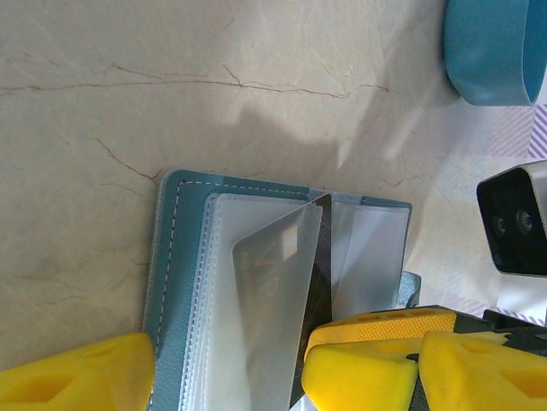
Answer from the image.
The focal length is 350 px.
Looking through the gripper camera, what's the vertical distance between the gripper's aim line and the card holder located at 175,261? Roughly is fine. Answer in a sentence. Nudge it 2 centimetres up.
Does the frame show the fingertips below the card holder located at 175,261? Yes.
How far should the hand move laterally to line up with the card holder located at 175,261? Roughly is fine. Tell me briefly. Looks like 3 centimetres to the left.
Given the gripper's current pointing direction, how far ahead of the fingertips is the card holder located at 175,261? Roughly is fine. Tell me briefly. Approx. 1 centimetre.
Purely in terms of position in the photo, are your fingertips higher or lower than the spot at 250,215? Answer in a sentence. In the photo, the fingertips appear lower than the spot at 250,215.
